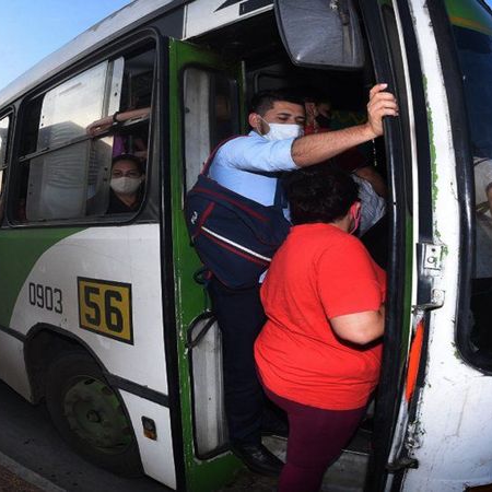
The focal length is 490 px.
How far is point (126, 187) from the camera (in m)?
2.520
